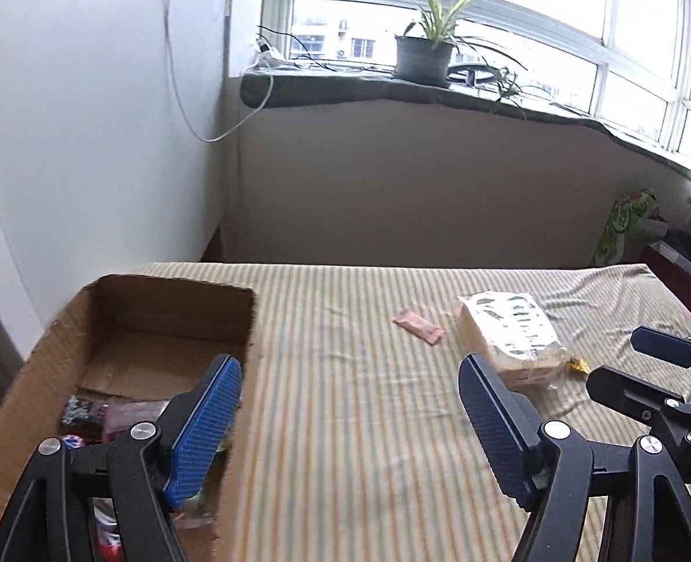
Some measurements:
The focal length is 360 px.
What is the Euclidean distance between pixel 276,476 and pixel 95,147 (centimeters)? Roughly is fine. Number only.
33
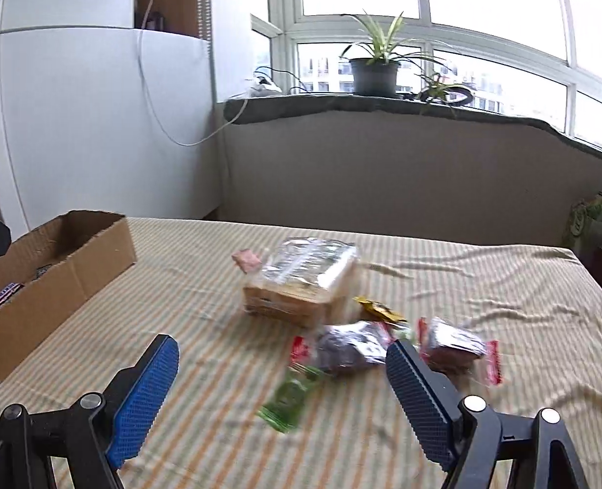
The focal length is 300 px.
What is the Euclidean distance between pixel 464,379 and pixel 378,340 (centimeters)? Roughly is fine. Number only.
8
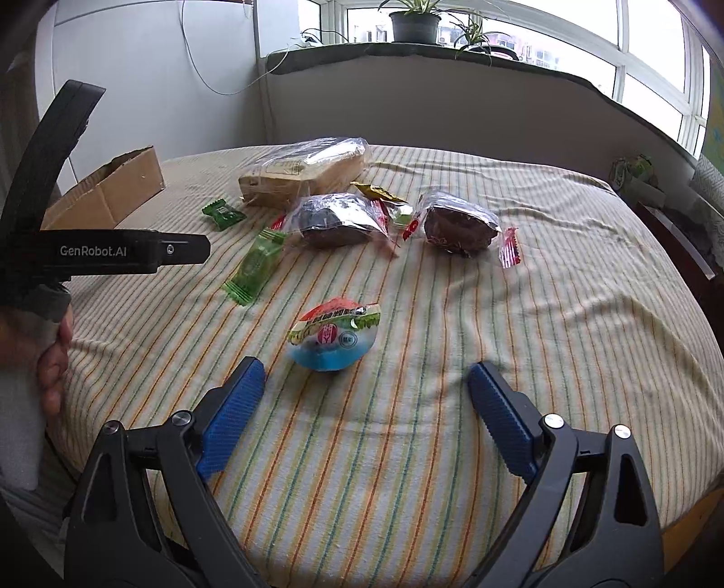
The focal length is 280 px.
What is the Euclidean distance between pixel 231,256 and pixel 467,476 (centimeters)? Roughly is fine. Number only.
18
